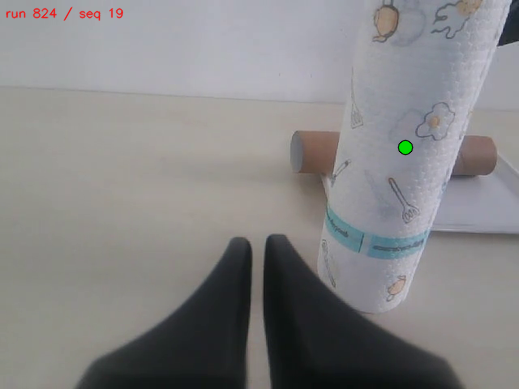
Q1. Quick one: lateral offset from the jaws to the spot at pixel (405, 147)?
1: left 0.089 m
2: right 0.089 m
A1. 2: right 0.089 m

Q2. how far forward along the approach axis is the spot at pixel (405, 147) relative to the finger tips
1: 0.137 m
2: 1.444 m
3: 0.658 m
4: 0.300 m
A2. 1: 0.137 m

